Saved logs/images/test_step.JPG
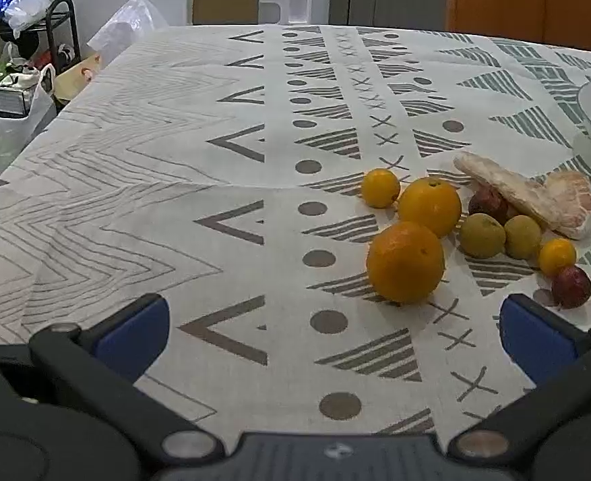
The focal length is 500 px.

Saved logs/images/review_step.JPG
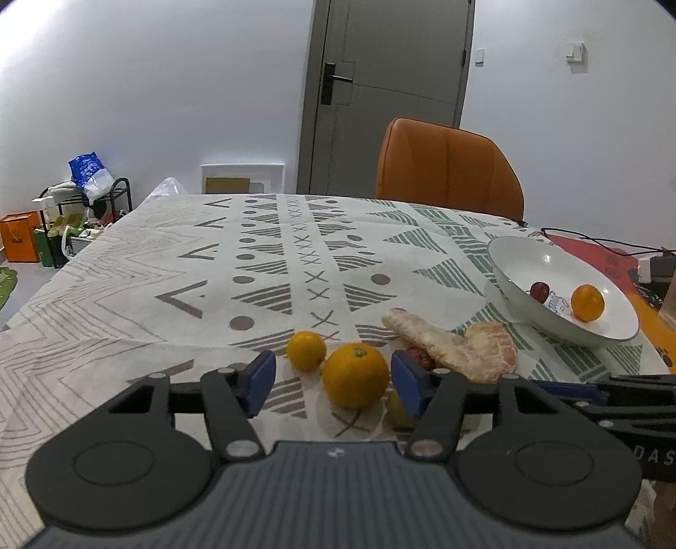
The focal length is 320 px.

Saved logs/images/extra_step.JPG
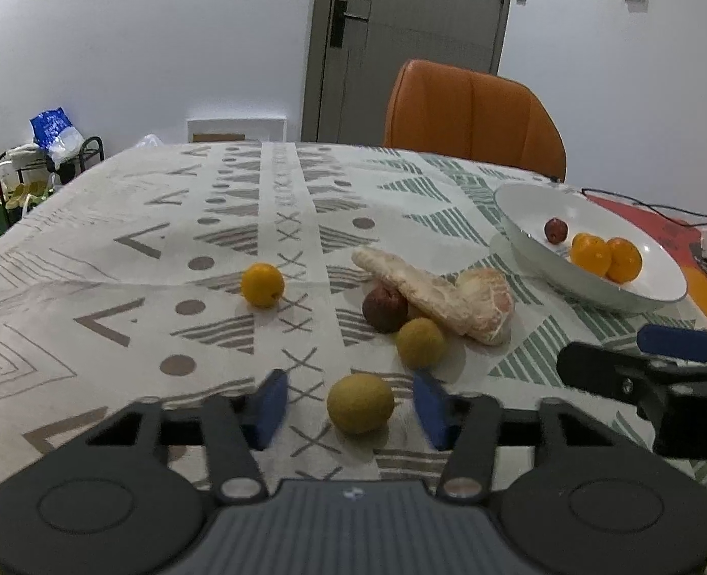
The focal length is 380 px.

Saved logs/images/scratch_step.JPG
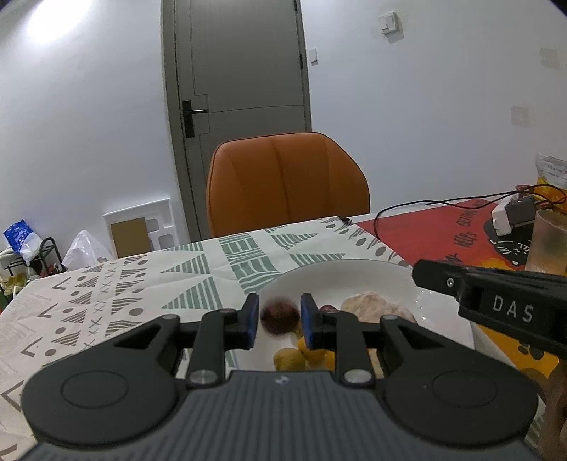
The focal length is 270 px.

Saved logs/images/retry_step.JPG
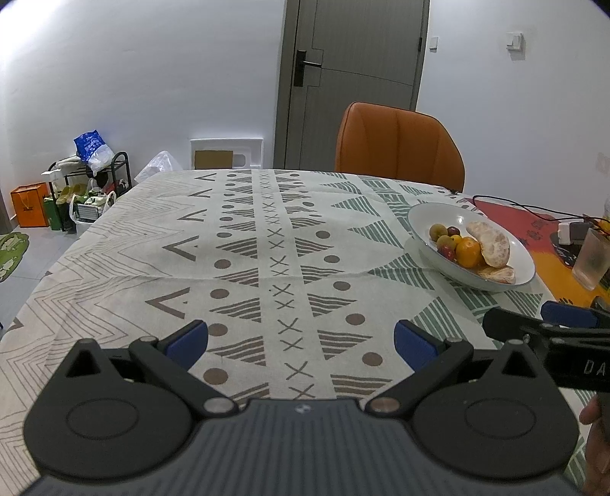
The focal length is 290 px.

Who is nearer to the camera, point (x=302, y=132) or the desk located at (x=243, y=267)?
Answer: the desk located at (x=243, y=267)
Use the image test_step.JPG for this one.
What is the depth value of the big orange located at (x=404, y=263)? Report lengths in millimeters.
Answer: 243 mm
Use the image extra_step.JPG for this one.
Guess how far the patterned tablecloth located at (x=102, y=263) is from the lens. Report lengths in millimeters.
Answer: 224 mm
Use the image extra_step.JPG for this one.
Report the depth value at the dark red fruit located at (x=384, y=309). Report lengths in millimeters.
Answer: 204 mm
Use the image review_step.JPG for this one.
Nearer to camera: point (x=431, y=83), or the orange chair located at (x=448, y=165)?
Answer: the orange chair located at (x=448, y=165)
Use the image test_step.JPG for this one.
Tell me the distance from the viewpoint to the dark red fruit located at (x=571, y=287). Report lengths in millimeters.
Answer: 244 mm
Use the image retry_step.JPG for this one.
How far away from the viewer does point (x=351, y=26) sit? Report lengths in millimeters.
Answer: 1262 mm
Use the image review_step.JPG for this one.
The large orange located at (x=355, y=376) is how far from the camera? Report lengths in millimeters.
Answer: 164 mm
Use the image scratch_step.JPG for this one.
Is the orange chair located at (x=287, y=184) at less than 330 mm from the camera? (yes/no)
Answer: no
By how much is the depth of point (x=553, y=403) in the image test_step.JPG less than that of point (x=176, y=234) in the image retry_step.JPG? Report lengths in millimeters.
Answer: 265 mm
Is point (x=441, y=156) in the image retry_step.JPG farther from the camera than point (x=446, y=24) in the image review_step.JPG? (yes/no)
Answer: no
